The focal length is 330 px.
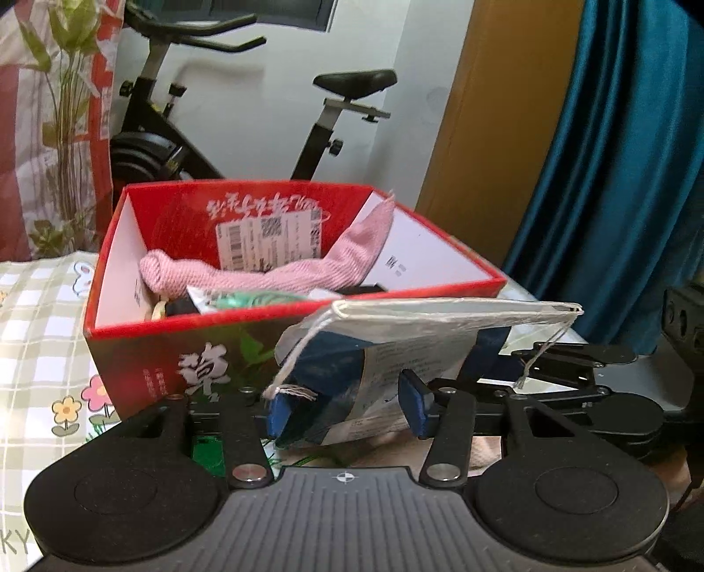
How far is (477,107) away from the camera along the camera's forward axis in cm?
60.7

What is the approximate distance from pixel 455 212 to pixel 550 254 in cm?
32.5

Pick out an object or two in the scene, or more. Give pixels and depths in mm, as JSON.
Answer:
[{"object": "pink knitted cloth", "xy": [273, 273], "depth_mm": 345}, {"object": "red box", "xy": [144, 339], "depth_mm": 133}, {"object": "exercise bike", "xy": [170, 135], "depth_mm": 797}]

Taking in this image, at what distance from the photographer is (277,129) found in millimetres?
1098

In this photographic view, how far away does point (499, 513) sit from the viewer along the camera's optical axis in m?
0.045

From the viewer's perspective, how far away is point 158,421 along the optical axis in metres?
0.079

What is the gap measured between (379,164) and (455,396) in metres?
1.170

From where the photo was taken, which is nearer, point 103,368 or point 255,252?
point 103,368

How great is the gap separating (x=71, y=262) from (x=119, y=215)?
222 millimetres

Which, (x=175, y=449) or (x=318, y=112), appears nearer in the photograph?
(x=175, y=449)

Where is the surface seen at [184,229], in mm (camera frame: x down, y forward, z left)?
(-75, 321, 176)

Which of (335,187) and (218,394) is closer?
(218,394)

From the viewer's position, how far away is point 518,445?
0.211 ft

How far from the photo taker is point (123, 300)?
18.3 cm

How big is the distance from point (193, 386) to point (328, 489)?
135 mm

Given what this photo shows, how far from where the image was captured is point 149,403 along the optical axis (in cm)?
15.5

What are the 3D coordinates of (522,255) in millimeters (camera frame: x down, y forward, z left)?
(-119, 825, -494)

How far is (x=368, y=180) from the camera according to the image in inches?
48.89
